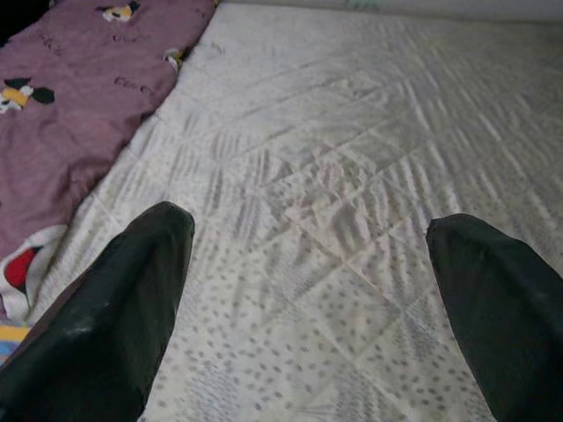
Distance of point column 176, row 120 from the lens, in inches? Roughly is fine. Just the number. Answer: 28
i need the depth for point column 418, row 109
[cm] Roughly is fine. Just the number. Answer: 79
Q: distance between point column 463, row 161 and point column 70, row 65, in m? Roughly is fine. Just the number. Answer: 0.85
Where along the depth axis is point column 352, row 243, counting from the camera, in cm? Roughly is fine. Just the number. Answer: 52
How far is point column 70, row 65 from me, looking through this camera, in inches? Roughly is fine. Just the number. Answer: 31
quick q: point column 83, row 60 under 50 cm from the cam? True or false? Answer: false
